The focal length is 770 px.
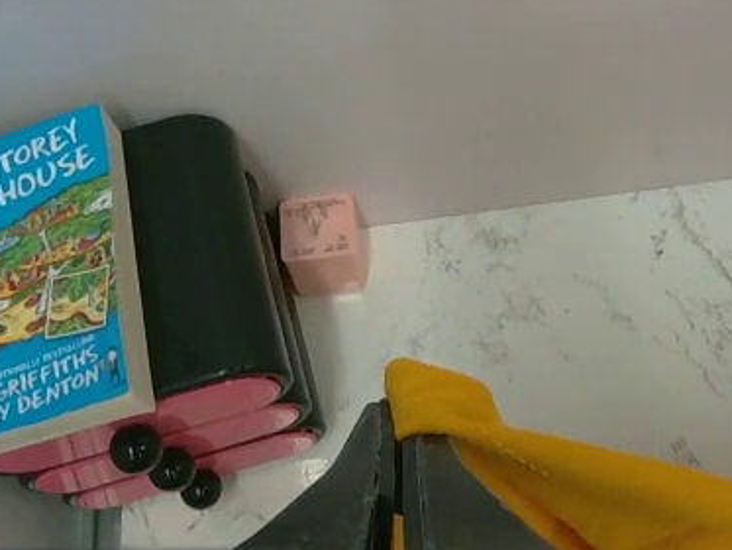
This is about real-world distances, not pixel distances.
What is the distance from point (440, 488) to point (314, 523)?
0.019 m

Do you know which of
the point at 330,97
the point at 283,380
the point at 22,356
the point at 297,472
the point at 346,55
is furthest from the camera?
the point at 297,472

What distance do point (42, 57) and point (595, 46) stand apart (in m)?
0.347

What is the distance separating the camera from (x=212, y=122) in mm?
531

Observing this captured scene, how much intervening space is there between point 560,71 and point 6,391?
39.6 centimetres

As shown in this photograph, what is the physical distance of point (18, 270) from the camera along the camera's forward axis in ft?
1.483

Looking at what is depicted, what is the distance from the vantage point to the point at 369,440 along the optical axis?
11.8 cm

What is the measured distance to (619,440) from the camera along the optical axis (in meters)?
0.570

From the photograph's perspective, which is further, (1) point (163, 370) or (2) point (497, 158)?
(2) point (497, 158)

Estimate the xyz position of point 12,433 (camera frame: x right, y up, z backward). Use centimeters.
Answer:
(-18.5, -8.3, -40.7)

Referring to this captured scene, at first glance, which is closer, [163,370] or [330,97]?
[163,370]

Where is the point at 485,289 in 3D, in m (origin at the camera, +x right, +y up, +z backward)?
(0.100, -0.013, -0.640)

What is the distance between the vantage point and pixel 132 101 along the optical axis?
0.519 metres

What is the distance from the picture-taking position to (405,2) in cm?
46.3

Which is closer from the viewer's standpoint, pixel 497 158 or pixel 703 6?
pixel 703 6

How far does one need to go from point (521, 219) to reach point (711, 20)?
0.227 m

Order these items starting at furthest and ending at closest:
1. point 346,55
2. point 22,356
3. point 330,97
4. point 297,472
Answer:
point 297,472 → point 330,97 → point 346,55 → point 22,356

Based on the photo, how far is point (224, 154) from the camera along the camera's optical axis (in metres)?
0.524

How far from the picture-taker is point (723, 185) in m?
0.656

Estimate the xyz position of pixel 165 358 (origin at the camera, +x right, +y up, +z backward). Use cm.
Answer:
(-11.4, -4.8, -44.4)

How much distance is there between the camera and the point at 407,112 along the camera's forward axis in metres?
0.551

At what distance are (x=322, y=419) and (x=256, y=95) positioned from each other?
9.34 inches

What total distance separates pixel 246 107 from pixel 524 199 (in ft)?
0.850
